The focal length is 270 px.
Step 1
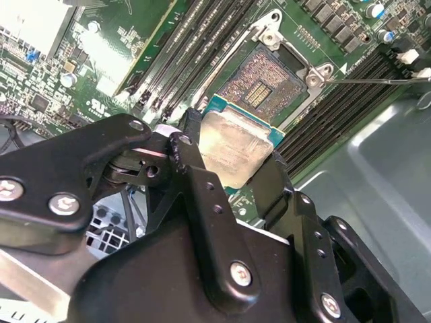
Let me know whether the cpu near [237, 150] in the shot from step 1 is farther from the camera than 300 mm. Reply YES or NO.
NO
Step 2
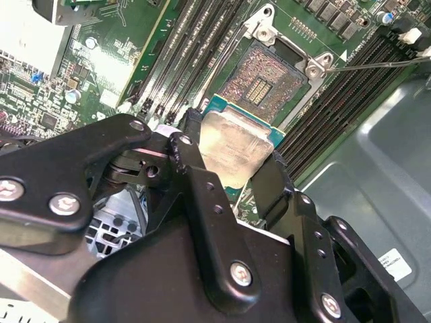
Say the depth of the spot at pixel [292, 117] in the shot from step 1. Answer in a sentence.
The distance from the camera to the spot at pixel [292, 117] in the shot from step 1 comes out to 219 mm.
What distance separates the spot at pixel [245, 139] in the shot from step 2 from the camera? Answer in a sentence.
The camera sees the spot at pixel [245, 139] in the shot from step 2 at a depth of 140 mm.
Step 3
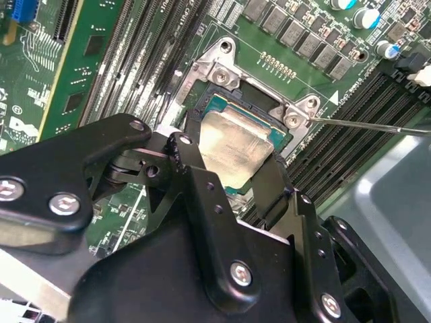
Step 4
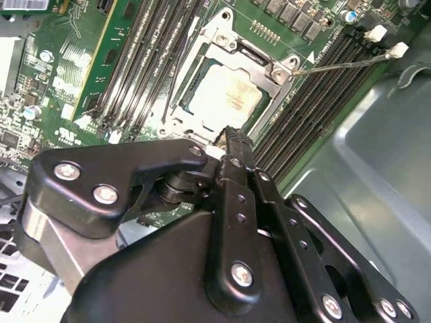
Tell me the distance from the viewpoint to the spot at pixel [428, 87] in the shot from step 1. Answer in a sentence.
The distance from the camera to the spot at pixel [428, 87] in the shot from step 1 comes out to 197 mm.
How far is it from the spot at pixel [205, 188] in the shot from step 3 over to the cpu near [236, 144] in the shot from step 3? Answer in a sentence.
Going straight from the spot at pixel [205, 188] in the shot from step 3 to the cpu near [236, 144] in the shot from step 3 covers 63 mm.
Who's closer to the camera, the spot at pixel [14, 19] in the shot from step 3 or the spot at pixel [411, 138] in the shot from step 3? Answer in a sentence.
Of the spot at pixel [14, 19] in the shot from step 3 and the spot at pixel [411, 138] in the shot from step 3, the one in front from the camera's view is the spot at pixel [14, 19] in the shot from step 3.
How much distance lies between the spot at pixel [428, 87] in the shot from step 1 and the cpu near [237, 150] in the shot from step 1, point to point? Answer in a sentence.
As the crow flies, the spot at pixel [428, 87] in the shot from step 1 to the cpu near [237, 150] in the shot from step 1 is 164 mm.
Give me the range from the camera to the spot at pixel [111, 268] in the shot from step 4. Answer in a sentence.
Seen from the camera, the spot at pixel [111, 268] in the shot from step 4 lies at a depth of 56 mm.
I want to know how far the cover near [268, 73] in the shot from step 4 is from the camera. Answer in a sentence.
From the look of it, the cover near [268, 73] in the shot from step 4 is 188 mm from the camera.
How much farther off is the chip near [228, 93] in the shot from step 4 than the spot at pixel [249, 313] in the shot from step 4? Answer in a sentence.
The range offset of the chip near [228, 93] in the shot from step 4 beyond the spot at pixel [249, 313] in the shot from step 4 is 129 mm.
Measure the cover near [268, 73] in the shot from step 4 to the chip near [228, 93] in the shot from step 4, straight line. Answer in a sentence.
distance from the cover near [268, 73] in the shot from step 4 to the chip near [228, 93] in the shot from step 4 is roughly 32 mm
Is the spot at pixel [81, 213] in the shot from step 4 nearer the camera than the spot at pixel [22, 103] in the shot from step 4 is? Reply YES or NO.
YES
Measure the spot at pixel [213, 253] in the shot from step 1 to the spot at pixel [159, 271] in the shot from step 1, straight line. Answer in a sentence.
The actual distance between the spot at pixel [213, 253] in the shot from step 1 and the spot at pixel [159, 271] in the shot from step 1 is close to 13 mm.
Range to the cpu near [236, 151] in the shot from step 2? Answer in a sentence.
Along the camera's viewing axis, the cpu near [236, 151] in the shot from step 2 is 145 mm out.
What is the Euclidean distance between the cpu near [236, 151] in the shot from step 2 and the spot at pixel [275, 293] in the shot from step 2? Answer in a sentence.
The estimated distance from the spot at pixel [275, 293] in the shot from step 2 to the cpu near [236, 151] in the shot from step 2 is 85 mm.
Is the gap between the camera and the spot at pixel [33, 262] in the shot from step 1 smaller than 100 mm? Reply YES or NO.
YES
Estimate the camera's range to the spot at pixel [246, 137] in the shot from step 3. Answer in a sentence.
From the look of it, the spot at pixel [246, 137] in the shot from step 3 is 140 mm from the camera.
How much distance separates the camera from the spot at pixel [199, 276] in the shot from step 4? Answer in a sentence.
The spot at pixel [199, 276] in the shot from step 4 is at a depth of 65 mm.
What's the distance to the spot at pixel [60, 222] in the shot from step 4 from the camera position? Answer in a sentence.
The distance between the lens and the spot at pixel [60, 222] in the shot from step 4 is 67 mm.
